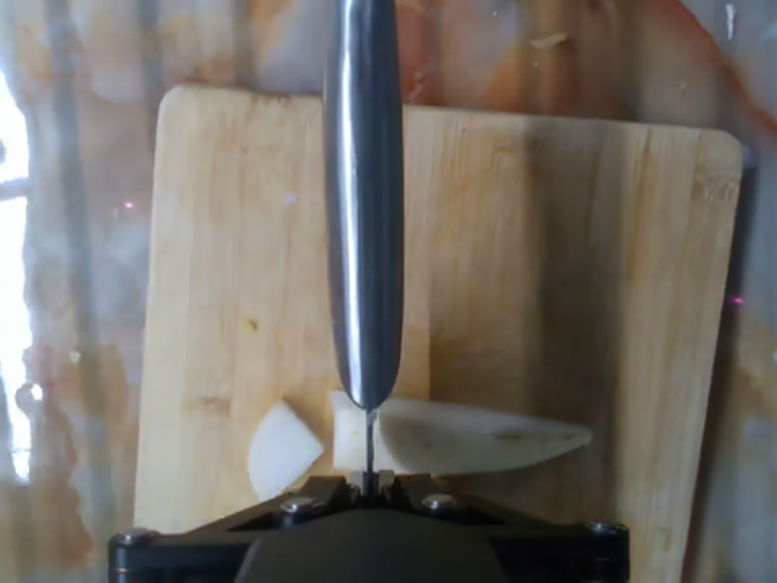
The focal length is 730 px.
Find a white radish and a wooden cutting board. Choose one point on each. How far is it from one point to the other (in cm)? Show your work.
White radish: pixel (287, 447), depth ≈ 30.6 cm
Wooden cutting board: pixel (570, 211), depth ≈ 29.5 cm
Offset across the image ≈ 15.1 cm
Depth offset = 30.6 − 29.5 = 1.1 cm
Straight-line distance = √(offset across the image² + depth offset²) = √(15.1² + 1.1²) = 15.1 cm
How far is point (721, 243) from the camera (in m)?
0.293
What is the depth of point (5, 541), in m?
0.338
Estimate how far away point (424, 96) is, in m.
0.308
